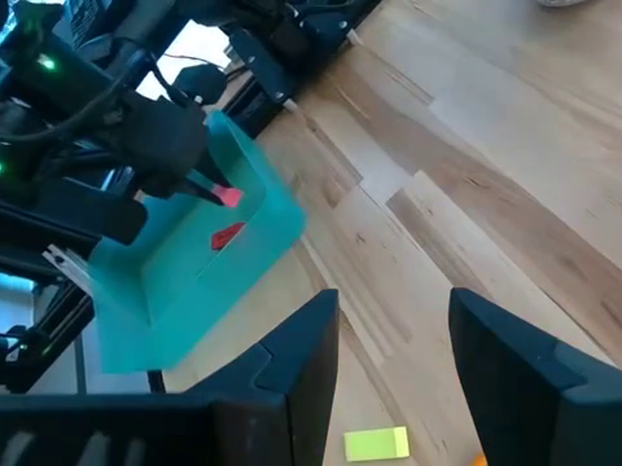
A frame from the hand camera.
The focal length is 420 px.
**Current distance from fingertips to the yellow eraser? No need to be exact.**
0.23 m.

